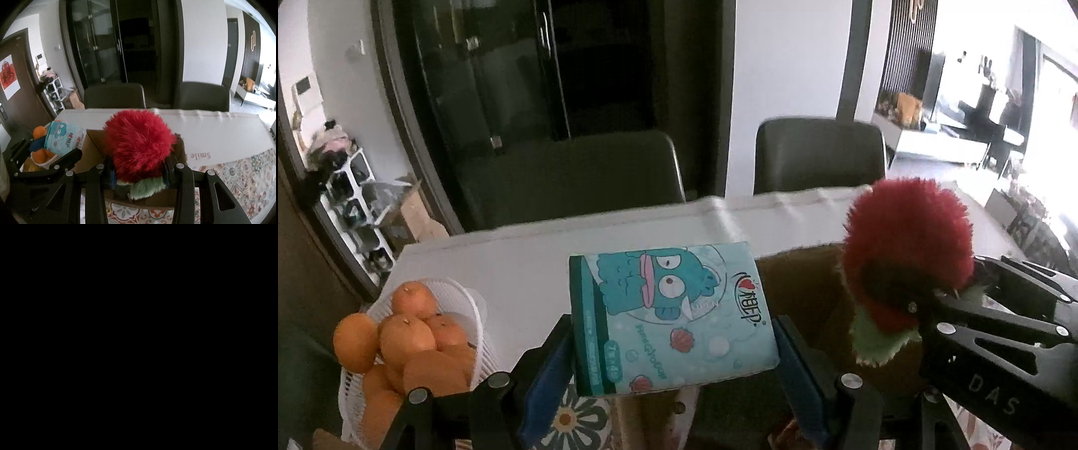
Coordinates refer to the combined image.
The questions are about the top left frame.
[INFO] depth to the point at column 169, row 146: 9.4 cm
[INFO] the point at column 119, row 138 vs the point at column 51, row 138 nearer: the point at column 119, row 138
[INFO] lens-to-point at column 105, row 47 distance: 110.1 cm
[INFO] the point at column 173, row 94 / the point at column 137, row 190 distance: 162.0 cm
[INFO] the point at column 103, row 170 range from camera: 7.6 cm
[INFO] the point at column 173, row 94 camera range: 155.1 cm
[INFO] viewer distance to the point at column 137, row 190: 8.7 cm
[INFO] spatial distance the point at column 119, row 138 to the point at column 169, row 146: 4.6 cm
